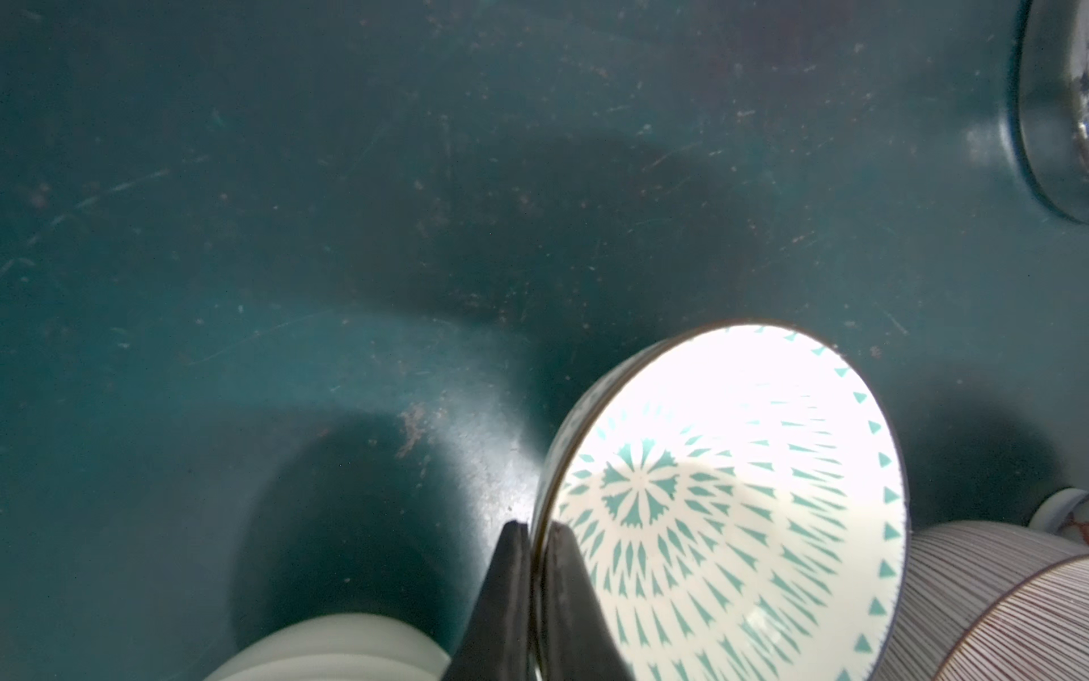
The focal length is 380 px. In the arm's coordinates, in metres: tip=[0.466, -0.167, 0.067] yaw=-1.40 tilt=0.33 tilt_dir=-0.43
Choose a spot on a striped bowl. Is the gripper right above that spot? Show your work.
Striped bowl: at (973, 602)
Where the gripper would land: (514, 446)
Error right in the picture ≈ 0.162 m
Error up in the picture ≈ -0.050 m
Picture right, in the arm's axes = (cos(yaw), sin(yaw)) = (cos(-1.40), sin(-1.40)) = (0.170, -0.985)
Picture up, in the arm's axes = (-sin(yaw), cos(yaw)) = (0.985, 0.170)
Move = error right · picture right + error up · picture up = 0.162 · (0.170, -0.985) + (-0.050) · (0.985, 0.170) = (-0.022, -0.168) m
Goal = tip + move = (0.466, -0.167) + (-0.022, -0.168) = (0.444, -0.335) m
Length of the move = √((-0.022)² + (-0.168)²) = 0.169 m
Lined up (within 0.02 m)? 0.169 ≥ 0.02, so no
